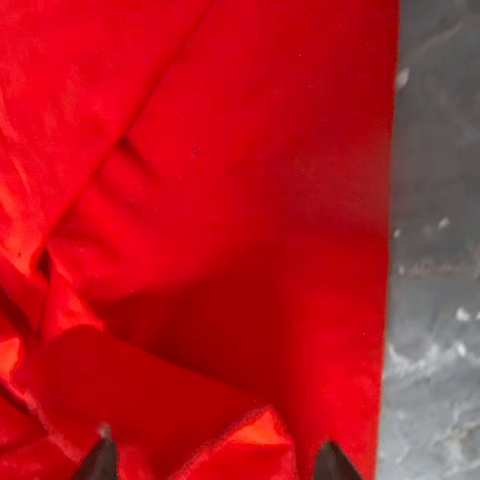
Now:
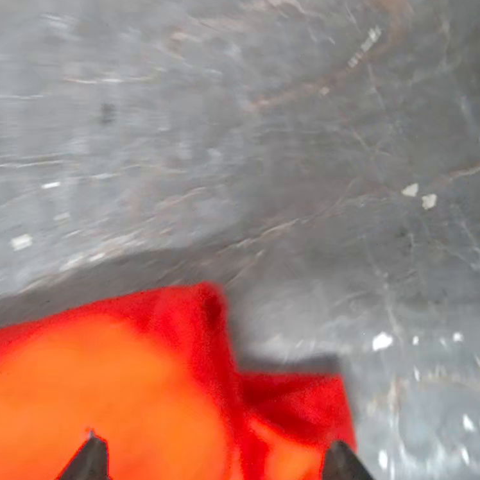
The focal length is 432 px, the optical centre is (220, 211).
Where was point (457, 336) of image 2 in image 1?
[444, 222]
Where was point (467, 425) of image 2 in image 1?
[462, 316]
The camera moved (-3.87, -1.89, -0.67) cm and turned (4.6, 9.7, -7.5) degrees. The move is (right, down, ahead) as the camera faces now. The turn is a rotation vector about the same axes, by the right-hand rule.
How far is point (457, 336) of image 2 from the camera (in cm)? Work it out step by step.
In image 1: (444, 222)
Lens distortion: small, but non-square pixels can throw off triangulation
Depth ≈ 15.3 cm
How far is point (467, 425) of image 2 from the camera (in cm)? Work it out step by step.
In image 1: (462, 316)
Lens distortion: small, but non-square pixels can throw off triangulation
Depth ≈ 14.9 cm
